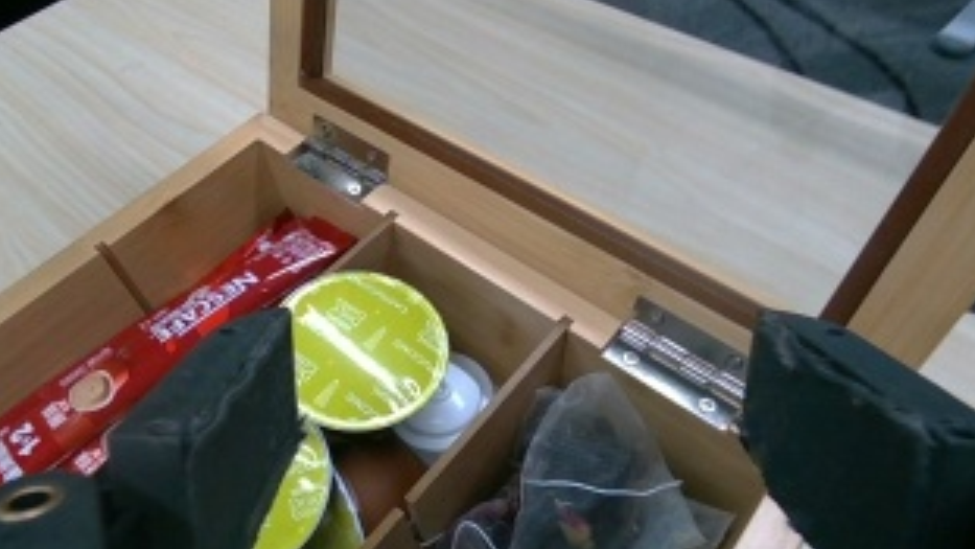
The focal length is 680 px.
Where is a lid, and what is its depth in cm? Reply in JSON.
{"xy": [766, 196], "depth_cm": 17.5}
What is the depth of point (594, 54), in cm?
19.6
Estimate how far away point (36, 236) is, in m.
0.336
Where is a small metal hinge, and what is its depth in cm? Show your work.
Location: (678, 359)
Opposite edges: (667, 393), (704, 335)
Span in pixels = √((704 - 667)² + (393 - 335)²) = 69 px
Physical span ≈ 1.9 cm
Distance = focal length · physical span / span in pixels = 680 · 1.9 / 69 = 18.7 cm
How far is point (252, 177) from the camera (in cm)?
26.1
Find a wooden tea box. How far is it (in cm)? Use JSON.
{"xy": [703, 230], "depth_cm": 18.5}
